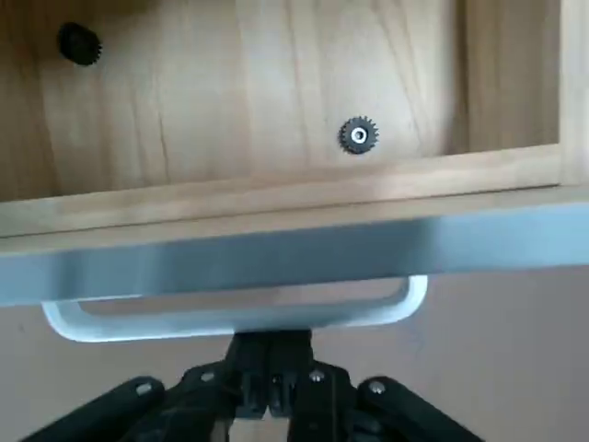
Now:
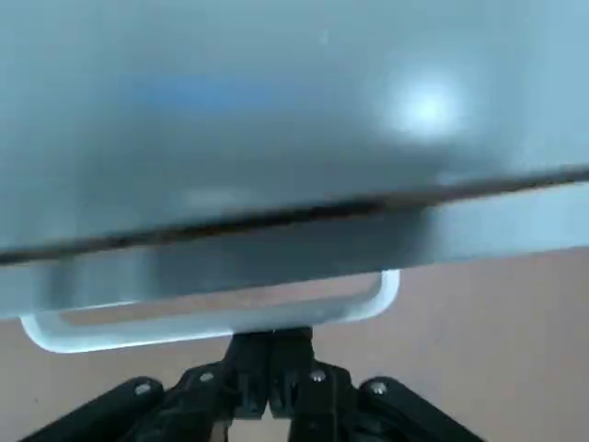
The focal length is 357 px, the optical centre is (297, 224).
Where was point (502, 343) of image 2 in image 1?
[505, 283]
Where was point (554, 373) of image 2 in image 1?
[558, 317]
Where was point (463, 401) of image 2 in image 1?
[462, 343]
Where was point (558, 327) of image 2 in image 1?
[564, 268]
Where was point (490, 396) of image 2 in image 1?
[491, 339]
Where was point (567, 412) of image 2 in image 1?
[568, 358]
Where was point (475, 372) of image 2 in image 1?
[476, 313]
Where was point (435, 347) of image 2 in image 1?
[436, 285]
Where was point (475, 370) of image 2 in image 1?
[476, 311]
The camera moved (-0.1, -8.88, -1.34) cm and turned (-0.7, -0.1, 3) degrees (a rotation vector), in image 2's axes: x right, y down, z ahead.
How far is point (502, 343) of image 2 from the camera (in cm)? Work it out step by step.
Match in image 1: (505, 283)
Lens distortion: small
With the camera's turn undone = (505, 283) rotated by (0.7, 0.1, -3) degrees = (508, 268)
Shift in y = 268 − 343 = -75 px
Pixels from centre = 268 − 224 = 44 px
Depth = (focal length × move down − pixels from centre × move ahead) ÷ shift = (357 × (-8.88) − 44 × (-1.34)) ÷ (-75) = (-3170.16 − (-58.96)) ÷ (-75) = -3111.2 ÷ (-75) = 41.5 cm
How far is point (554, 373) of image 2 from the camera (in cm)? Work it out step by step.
Match in image 1: (558, 317)
Lens distortion: small
With the camera's turn undone = (558, 317) rotated by (0.7, 0.1, -3) degrees = (563, 299)
Shift in y = 299 − 373 = -74 px
Pixels from centre = 299 − 224 = 75 px
Depth = (focal length × move down − pixels from centre × move ahead) ÷ shift = (357 × (-8.88) − 75 × (-1.34)) ÷ (-74) = (-3170.16 − (-100.5)) ÷ (-74) = -3069.66 ÷ (-74) = 41.5 cm
